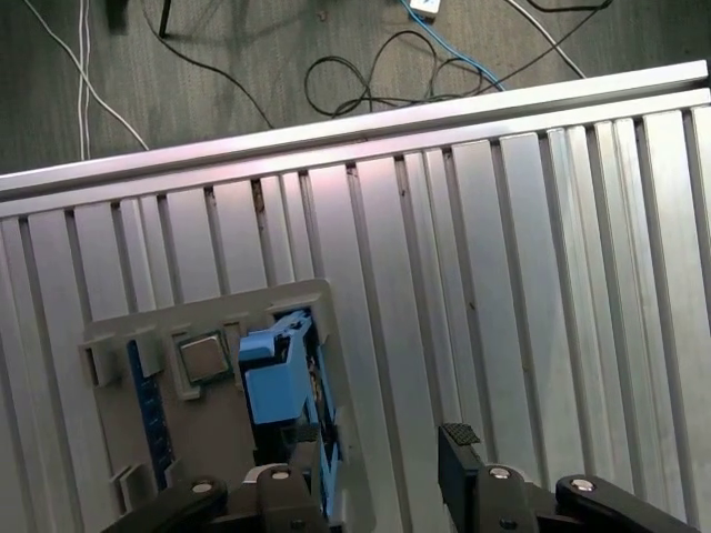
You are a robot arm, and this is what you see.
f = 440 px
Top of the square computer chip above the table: 0.9 inches
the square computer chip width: 1.4 inches
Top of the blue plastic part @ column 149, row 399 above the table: 1.2 inches
